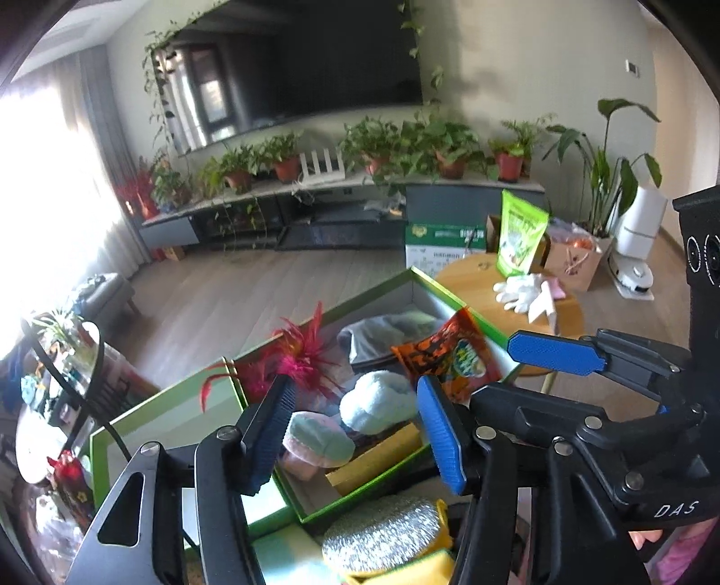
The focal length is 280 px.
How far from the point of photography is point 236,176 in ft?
4.46

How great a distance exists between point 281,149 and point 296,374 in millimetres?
1313

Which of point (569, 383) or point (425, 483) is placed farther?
point (569, 383)

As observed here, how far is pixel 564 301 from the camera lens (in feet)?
1.75

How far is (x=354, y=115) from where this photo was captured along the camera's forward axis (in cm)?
118.8

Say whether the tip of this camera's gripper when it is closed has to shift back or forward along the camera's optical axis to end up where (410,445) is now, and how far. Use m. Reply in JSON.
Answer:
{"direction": "forward", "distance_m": 0.104}

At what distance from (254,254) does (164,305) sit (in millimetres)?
707

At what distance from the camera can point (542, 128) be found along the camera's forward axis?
945 mm

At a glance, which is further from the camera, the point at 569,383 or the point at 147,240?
the point at 147,240

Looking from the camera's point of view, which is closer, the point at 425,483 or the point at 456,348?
the point at 425,483

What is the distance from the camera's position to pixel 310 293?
134.5 cm

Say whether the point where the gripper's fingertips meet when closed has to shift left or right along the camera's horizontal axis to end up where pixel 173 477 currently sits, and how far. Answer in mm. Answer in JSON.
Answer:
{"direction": "left", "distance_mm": 54}

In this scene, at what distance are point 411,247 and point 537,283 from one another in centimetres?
64.8

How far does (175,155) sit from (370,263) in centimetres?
165.2

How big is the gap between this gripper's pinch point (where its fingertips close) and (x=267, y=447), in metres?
0.06

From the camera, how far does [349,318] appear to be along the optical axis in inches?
14.53

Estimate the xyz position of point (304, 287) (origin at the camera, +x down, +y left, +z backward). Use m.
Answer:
(-0.103, 0.270, -1.382)

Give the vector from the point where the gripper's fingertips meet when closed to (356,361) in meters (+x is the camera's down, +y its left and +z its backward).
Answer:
(0.019, 0.002, -0.145)

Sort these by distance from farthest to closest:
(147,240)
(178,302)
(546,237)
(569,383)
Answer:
(147,240) > (178,302) > (546,237) > (569,383)

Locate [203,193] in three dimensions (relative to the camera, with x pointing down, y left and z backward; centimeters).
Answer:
(-75.8, 103.4, -153.0)

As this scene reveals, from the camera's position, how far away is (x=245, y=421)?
0.265 ft

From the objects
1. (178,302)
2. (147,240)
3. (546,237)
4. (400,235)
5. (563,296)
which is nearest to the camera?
(563,296)

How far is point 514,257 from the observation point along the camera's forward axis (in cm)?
58.7

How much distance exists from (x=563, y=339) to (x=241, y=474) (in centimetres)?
16.0

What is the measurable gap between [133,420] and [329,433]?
0.29 metres

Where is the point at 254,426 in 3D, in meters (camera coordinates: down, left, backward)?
(0.038, 0.033, -0.078)

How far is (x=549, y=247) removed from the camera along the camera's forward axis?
3.323ft
